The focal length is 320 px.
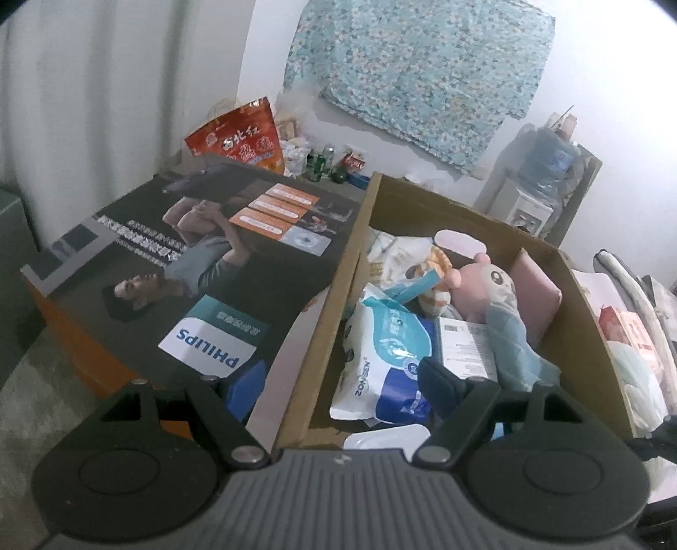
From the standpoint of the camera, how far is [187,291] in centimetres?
36.1

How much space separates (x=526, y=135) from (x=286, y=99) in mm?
1366

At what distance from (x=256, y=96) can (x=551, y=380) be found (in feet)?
4.89

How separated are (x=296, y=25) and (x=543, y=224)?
1754 millimetres

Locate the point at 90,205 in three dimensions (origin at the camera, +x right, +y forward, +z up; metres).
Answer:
(-0.901, 0.838, 0.296)

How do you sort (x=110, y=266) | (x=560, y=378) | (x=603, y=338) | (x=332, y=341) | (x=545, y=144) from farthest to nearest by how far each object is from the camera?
(x=545, y=144)
(x=110, y=266)
(x=560, y=378)
(x=603, y=338)
(x=332, y=341)

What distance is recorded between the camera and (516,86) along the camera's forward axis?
49.13 inches

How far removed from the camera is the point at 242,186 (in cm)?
57.7

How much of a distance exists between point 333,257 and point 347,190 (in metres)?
1.24

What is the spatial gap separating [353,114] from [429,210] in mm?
1405

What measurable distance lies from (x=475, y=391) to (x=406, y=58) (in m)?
1.74

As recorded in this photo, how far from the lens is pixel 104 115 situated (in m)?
0.72

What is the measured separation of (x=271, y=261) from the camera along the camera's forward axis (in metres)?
0.44

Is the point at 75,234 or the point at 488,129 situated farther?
the point at 488,129

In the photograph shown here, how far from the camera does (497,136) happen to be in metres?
1.47

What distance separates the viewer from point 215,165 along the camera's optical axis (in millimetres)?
623

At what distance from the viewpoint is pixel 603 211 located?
4.836ft

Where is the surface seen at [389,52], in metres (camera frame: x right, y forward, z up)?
(0.249, 1.287, 1.216)

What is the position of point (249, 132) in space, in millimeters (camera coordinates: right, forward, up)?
(-389, 1169, 650)

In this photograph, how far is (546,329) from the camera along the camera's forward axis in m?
0.33

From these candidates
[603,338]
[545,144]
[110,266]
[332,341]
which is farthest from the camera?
[545,144]

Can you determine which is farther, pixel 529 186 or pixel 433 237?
pixel 529 186
